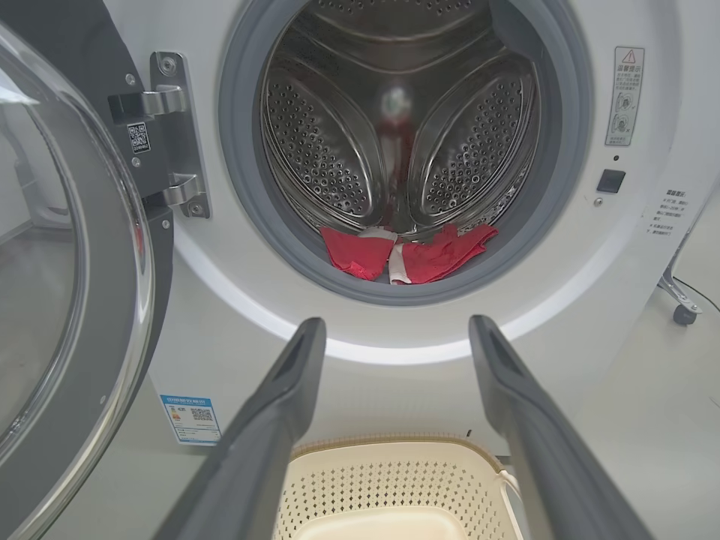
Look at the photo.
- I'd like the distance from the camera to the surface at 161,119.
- approx. 302 millimeters
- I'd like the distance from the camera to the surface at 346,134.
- approx. 624 millimeters
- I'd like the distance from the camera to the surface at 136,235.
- approx. 186 millimeters
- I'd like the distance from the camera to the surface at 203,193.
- approx. 337 millimeters
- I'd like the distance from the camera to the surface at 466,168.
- approx. 617 millimeters
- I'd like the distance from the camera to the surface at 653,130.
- approx. 281 millimeters
